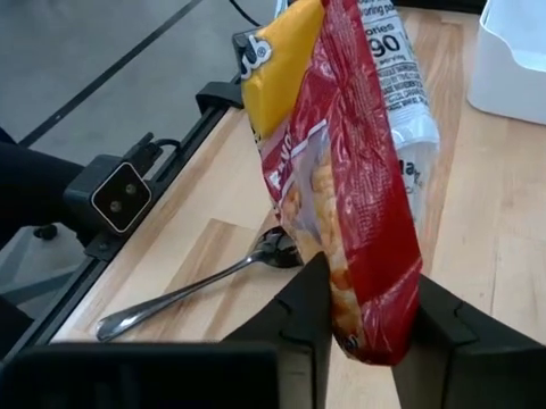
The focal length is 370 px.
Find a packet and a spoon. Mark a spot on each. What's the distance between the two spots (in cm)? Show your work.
Packet: at (334, 181), depth ≈ 7.7 cm
Spoon: at (273, 251), depth ≈ 26.3 cm
Offset across the image ≈ 5.3 cm
Depth offset = 26.3 - 7.7 = 18.6 cm
Straight-line distance = √(offset across the image² + depth offset²) = √(5.3² + 18.6²) = 19.3 cm
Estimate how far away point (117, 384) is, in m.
0.035
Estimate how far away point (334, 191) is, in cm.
7.7
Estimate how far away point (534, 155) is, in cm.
32.8
